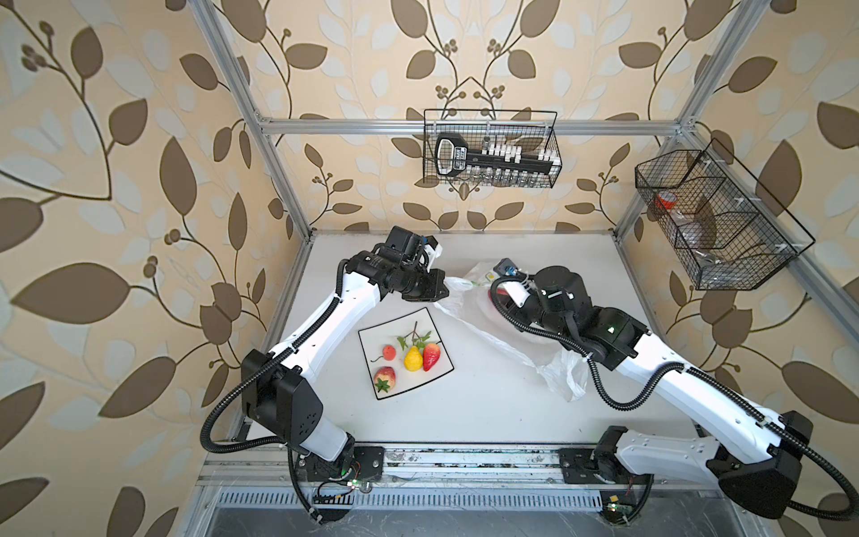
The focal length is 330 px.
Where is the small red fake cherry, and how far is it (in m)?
(389, 352), 0.900 m
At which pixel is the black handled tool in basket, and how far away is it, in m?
(452, 155), 0.857 m
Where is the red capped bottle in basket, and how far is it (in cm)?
(665, 199), 89.2 cm
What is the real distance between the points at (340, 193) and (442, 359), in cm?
66.0
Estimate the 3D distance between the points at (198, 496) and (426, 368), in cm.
56.8
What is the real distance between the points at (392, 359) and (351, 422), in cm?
18.2
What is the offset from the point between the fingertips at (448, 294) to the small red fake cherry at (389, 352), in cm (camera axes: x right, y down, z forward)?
-15.8, 16.7, 11.3
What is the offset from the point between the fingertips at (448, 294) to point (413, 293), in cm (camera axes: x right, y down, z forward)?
-7.5, -1.2, -10.7
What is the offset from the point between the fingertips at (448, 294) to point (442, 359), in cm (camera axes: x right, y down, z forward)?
-1.5, 18.7, 11.8
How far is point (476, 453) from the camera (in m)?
0.778
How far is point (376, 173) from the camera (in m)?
1.076
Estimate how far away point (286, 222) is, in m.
1.155
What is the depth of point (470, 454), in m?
0.769
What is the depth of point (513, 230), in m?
1.254
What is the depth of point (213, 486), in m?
0.732
